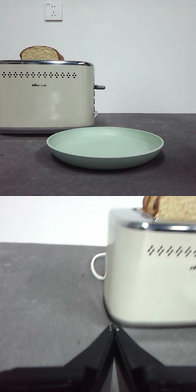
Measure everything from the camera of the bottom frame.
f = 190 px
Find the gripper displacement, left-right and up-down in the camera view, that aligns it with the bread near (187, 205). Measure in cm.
10.8 to the right, 9.0 up
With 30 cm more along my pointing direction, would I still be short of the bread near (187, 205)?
No
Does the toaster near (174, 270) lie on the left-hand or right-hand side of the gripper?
right
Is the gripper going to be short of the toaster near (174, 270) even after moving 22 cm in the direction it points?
No
